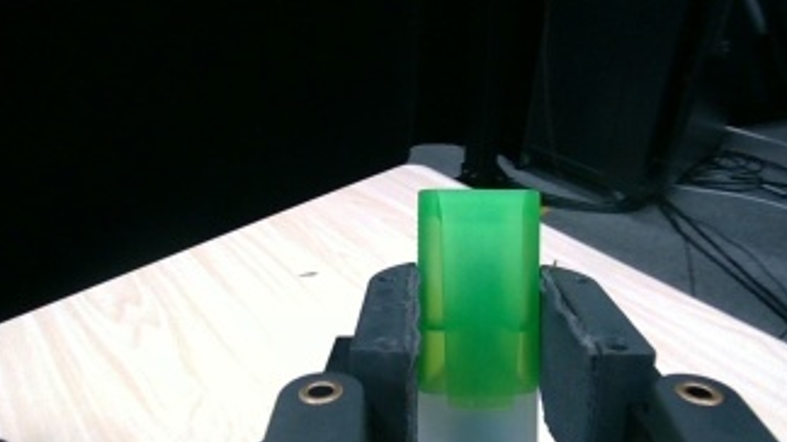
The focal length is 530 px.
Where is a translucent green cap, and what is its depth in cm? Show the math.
Position in the image: (477, 222)
Edge pixels: (478, 190), (478, 399)
Size in the image = 399 − 190 = 209 px
Physical size ≈ 3.7 cm
Distance from the camera = focal length × physical size / size in the image = 530 × 3.7 / 209 = 9.4 cm
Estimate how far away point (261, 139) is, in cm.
91.7
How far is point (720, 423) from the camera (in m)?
0.06
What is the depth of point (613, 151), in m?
1.70
